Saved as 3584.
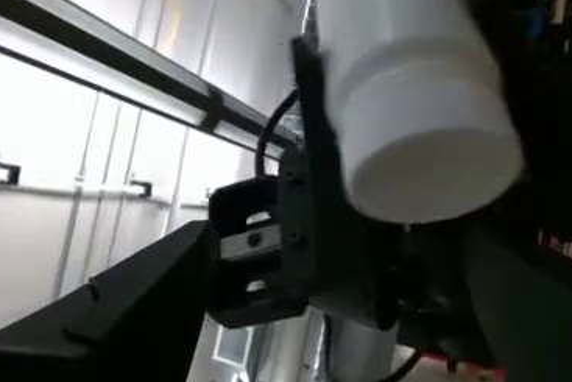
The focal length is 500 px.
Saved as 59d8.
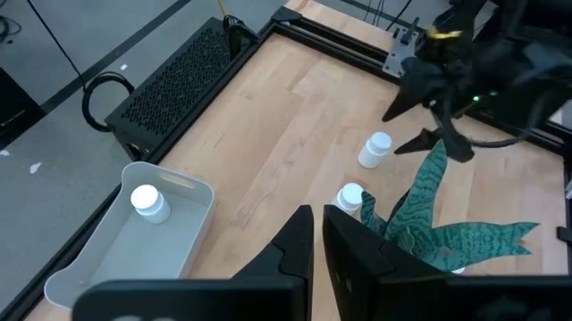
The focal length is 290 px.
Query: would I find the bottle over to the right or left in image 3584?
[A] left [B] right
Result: [B] right
